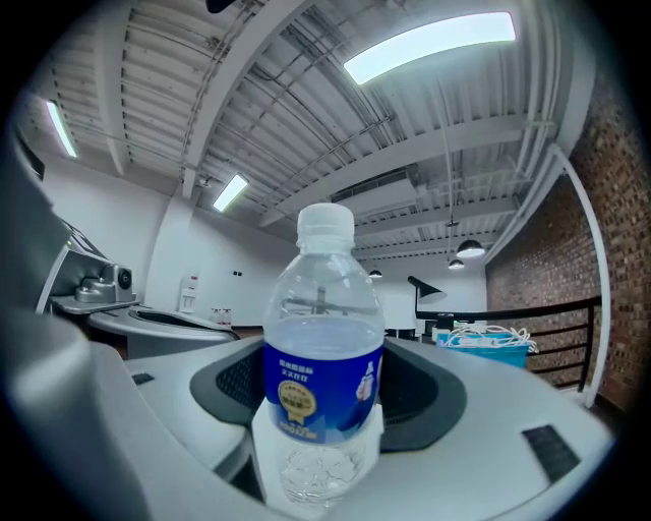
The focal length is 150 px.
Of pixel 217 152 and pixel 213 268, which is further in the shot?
pixel 213 268

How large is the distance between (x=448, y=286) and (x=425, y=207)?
283.9cm

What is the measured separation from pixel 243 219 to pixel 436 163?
382.4 centimetres

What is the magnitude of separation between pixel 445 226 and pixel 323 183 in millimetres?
3078

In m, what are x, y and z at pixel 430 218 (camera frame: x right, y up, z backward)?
(2.124, 0.812, -2.670)

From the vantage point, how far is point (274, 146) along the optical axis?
172.4 centimetres

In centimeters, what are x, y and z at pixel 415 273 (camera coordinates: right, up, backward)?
(299.0, -48.1, -462.3)

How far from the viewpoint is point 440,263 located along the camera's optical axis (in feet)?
13.510

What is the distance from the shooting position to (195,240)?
8.360 ft

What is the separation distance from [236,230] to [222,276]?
107.5cm

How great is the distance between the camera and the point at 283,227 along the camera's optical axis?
4.107m

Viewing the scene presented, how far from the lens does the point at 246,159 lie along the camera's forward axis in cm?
192.2

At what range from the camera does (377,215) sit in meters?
3.184

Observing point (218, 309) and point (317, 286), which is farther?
point (218, 309)

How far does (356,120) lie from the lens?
4.386 feet

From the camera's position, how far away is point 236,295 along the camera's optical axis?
3.103 m

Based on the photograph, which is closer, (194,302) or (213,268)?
(194,302)

